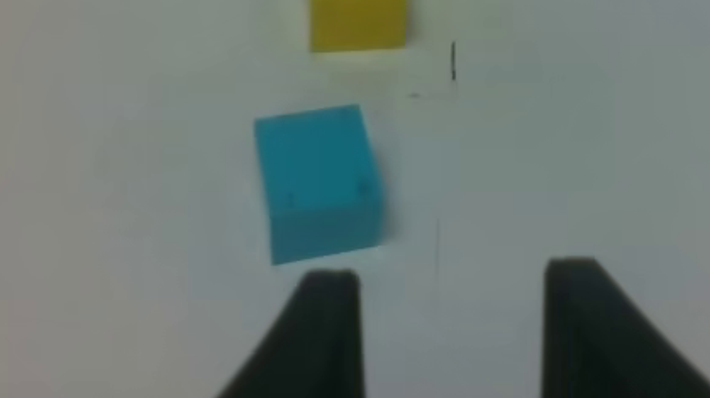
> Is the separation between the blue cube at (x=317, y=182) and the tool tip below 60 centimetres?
yes
